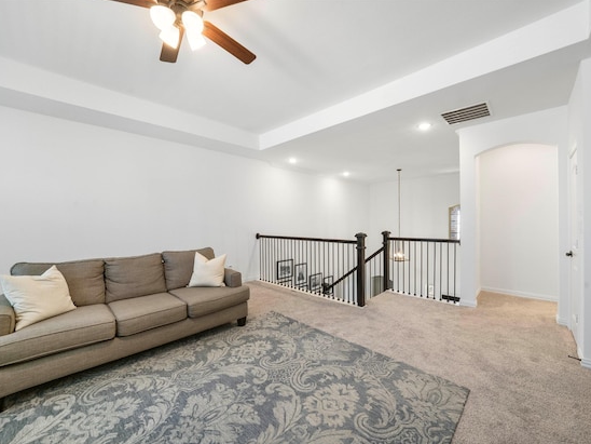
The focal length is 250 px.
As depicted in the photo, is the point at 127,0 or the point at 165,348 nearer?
the point at 127,0

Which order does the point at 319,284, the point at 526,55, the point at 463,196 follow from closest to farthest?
the point at 526,55 → the point at 463,196 → the point at 319,284

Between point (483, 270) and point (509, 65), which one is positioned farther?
point (483, 270)

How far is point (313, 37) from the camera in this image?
91.2 inches

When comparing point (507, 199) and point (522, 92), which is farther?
point (507, 199)

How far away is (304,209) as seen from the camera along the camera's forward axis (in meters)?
6.84

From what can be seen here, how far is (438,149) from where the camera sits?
5.08 meters

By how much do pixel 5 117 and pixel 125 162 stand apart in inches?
48.3

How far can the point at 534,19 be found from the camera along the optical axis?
2087 millimetres

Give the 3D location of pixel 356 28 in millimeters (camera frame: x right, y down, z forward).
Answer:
(529, -1674, 2210)

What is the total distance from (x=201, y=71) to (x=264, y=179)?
306 cm

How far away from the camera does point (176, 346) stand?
267cm

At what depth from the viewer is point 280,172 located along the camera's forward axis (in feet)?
20.4

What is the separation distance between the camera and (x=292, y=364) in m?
2.28

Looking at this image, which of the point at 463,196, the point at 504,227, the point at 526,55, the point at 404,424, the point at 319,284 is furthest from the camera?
the point at 319,284

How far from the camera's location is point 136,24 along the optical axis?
2.20 metres

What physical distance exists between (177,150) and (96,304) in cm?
272

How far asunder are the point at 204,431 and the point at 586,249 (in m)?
3.31

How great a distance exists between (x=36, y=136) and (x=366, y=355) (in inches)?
181

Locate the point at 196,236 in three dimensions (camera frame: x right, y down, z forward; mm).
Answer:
(-1799, 255, 4662)

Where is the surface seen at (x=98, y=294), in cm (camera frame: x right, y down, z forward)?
(-205, 75, 267)

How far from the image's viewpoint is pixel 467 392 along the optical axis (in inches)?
73.3

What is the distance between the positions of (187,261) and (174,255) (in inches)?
7.0
